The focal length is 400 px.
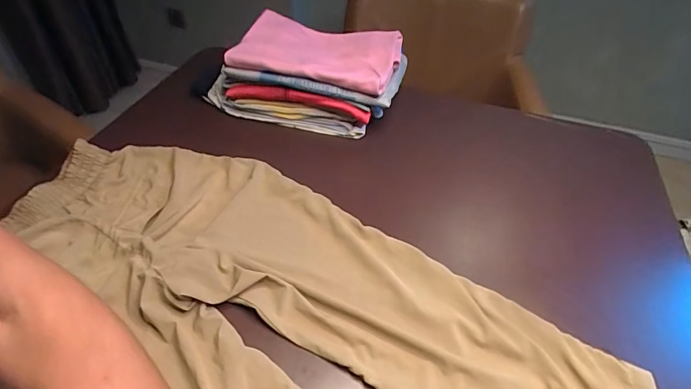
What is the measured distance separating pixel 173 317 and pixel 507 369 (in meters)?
0.389

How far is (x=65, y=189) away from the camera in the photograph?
0.586 meters

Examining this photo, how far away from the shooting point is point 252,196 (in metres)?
0.620

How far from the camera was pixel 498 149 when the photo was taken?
33.03 inches

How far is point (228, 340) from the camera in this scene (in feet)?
1.494

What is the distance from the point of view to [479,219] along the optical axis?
89.5 cm

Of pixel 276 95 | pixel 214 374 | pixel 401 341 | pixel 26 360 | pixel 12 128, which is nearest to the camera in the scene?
pixel 26 360

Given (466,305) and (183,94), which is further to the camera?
(183,94)

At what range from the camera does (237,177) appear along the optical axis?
25.23 inches

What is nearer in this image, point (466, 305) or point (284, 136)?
point (466, 305)

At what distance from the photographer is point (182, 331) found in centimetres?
45.4

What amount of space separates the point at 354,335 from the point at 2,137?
3.596ft

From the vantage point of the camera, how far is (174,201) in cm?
60.4

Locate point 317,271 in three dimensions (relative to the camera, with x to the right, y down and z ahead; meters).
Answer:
(-0.038, 0.103, 0.544)

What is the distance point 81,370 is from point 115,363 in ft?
0.066

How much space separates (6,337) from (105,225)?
29.0cm

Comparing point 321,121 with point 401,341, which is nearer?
point 401,341

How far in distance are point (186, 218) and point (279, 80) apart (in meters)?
0.284

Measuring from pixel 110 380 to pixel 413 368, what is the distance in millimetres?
314

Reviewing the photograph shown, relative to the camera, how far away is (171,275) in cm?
47.6

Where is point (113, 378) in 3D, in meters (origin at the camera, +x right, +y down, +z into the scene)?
(-0.161, 0.128, 0.278)

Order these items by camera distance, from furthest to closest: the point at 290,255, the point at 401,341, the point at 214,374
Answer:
the point at 290,255 → the point at 401,341 → the point at 214,374

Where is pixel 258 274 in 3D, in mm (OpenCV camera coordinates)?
(-109, 99, 500)
